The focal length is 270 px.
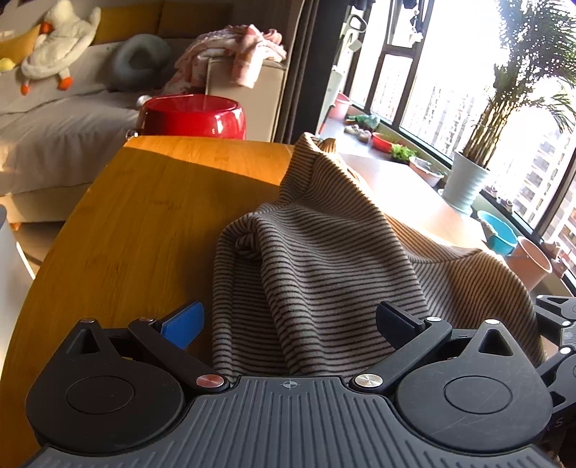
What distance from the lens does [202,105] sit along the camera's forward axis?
49.6cm

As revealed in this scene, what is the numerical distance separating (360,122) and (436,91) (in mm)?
1081

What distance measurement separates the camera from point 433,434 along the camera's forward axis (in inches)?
1.51

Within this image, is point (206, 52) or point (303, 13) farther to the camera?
point (303, 13)

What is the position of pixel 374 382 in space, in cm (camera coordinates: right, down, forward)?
(2.2, 3.8, 6.1)

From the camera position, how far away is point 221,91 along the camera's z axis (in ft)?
2.286

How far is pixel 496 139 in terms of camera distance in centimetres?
137.0

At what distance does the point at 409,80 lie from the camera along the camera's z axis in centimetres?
243.0

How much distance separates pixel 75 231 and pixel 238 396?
237 mm

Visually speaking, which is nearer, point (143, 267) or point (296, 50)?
point (143, 267)

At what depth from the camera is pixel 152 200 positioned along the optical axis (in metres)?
0.254

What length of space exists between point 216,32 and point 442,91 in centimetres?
237.5

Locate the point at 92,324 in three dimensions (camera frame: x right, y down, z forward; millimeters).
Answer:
(-74, 33, 78)

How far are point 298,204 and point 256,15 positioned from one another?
59.96 inches

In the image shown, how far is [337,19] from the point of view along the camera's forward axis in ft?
3.320

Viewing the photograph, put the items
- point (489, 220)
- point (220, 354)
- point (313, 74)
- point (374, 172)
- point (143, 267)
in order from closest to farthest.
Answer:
point (220, 354) → point (143, 267) → point (374, 172) → point (313, 74) → point (489, 220)

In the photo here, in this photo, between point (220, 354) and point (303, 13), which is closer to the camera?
point (220, 354)

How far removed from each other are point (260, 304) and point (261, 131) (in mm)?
756

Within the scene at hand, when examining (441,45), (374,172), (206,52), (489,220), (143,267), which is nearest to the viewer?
(143,267)

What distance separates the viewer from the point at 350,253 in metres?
0.190

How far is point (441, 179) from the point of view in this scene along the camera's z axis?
2.060 meters

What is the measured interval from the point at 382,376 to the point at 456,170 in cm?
196.2

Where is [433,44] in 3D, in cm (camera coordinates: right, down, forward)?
(151.4, -201.6, 196.9)
